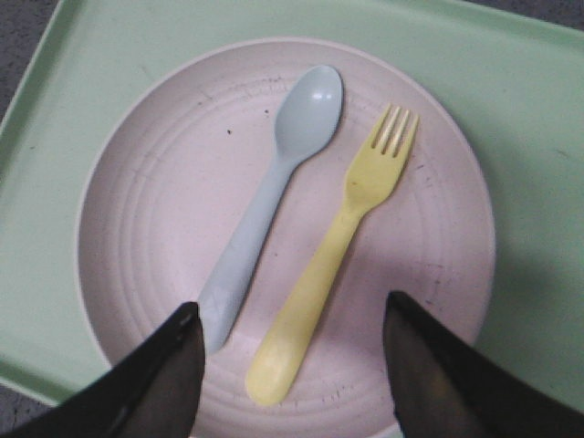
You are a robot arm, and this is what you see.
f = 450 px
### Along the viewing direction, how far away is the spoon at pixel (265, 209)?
approx. 22.6 centimeters

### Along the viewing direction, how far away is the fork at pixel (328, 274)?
approx. 21.8 centimeters

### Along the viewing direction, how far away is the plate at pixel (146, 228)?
approx. 23.5 centimeters

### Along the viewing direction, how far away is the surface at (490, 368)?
approx. 7.8 centimeters

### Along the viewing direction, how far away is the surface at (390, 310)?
approx. 10.6 centimeters

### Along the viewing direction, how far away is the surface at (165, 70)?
approx. 25.5 centimeters

